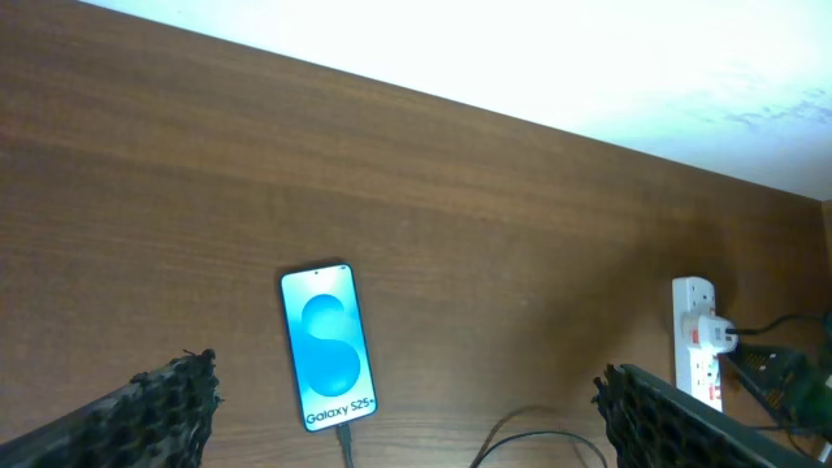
What size is the phone along its longest edge? Roughly is fine.
Answer: Somewhere around 16 cm.
Teleop here, how wide is the phone so I can set the jaws? Roughly is fine.
Answer: My estimate is 7 cm.
How far away does the phone sit from the point where this was shot? Roughly is fine.
Answer: 43 cm, roughly.
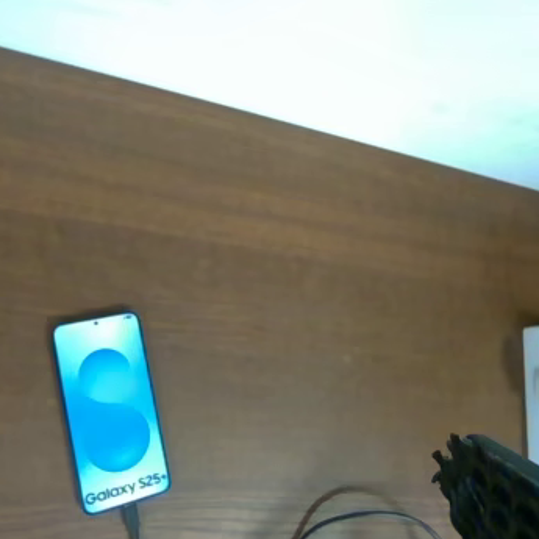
How far away does the phone sit from the point where this was shot? Roughly is fine.
Answer: 43 cm, roughly.
